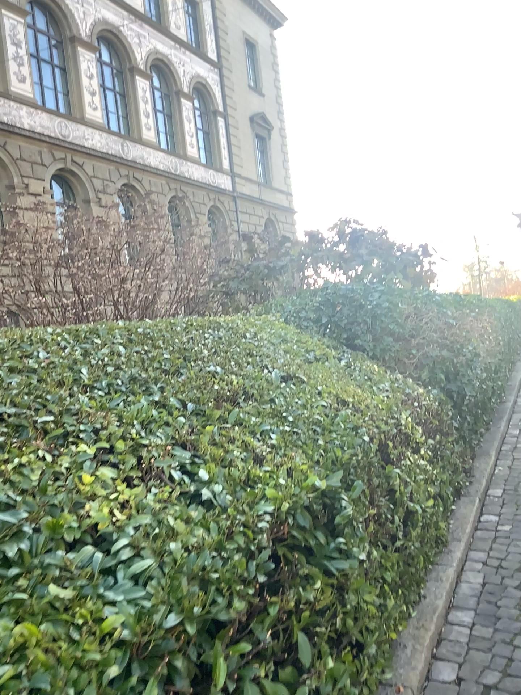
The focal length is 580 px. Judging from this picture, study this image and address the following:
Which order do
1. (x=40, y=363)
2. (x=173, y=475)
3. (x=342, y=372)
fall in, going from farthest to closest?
(x=342, y=372), (x=40, y=363), (x=173, y=475)

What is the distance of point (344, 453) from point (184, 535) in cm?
107

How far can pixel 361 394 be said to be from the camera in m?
3.22

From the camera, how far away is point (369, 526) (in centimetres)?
257

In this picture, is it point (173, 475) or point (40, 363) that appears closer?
point (173, 475)

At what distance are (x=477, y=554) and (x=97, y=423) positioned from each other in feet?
8.40

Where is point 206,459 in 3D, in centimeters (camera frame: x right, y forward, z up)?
(-18, 196, -40)

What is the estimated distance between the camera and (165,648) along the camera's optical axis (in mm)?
1296

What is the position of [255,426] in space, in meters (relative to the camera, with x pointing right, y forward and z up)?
(-0.02, 2.34, -0.35)

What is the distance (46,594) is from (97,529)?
25 cm

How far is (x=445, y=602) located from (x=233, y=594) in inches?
71.0

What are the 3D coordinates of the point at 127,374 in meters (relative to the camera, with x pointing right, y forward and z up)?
(-0.56, 2.46, -0.15)

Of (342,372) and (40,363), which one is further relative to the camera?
(342,372)

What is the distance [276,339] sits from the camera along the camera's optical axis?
3668 millimetres

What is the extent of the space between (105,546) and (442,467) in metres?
2.82

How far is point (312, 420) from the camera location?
2566 millimetres

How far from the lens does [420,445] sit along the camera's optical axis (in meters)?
3.41

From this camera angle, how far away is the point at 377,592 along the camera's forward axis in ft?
8.44

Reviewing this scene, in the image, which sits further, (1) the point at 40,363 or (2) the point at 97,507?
(1) the point at 40,363

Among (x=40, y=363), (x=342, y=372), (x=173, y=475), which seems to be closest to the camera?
(x=173, y=475)

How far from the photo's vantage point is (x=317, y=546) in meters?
2.04

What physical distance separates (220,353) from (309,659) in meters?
1.73

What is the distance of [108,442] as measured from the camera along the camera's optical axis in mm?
1872
